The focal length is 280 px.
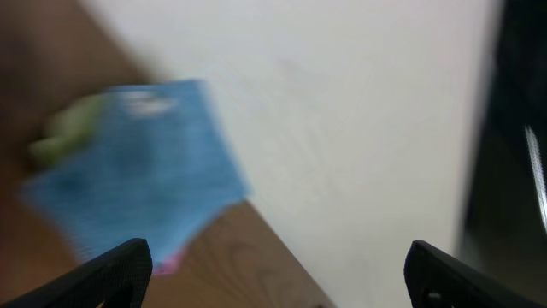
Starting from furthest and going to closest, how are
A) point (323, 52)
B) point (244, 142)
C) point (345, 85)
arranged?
1. point (244, 142)
2. point (345, 85)
3. point (323, 52)

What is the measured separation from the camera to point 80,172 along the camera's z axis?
0.542ft

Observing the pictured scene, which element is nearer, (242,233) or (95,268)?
(95,268)

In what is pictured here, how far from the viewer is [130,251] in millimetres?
84

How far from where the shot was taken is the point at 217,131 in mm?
262

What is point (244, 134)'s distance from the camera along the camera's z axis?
0.418 m

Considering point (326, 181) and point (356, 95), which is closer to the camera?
point (356, 95)

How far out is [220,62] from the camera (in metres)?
0.336

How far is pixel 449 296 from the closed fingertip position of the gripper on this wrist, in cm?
5.2

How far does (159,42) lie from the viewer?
1.038 feet

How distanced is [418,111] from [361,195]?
19.8 centimetres

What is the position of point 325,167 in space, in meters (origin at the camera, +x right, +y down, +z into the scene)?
(0.083, 0.021, 0.468)

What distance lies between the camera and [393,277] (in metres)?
0.787

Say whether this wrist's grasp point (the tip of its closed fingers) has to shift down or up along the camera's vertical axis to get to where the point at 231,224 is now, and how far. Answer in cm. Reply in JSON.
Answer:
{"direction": "down", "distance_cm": 7.8}

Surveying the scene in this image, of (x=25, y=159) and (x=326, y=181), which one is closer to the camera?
(x=25, y=159)

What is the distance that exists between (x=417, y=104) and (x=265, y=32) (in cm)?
22.3

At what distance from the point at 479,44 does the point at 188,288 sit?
1.456 feet

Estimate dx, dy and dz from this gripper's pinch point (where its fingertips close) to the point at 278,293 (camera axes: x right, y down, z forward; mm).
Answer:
(6, 249, 466)

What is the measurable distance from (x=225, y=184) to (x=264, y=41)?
0.171 m

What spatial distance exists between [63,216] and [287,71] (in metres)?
0.267

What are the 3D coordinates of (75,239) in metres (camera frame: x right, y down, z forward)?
(-0.123, 0.053, 0.169)

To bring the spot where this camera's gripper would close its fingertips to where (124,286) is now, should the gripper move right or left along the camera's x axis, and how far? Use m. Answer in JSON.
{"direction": "left", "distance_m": 0.043}

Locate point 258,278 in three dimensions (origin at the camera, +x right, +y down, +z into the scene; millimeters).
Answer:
(-30, 221, 494)

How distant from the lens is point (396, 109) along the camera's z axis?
1.241 ft

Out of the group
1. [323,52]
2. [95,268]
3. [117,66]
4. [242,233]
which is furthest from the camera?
[242,233]

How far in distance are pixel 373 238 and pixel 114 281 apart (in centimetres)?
63.8

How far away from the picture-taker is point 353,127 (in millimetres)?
404
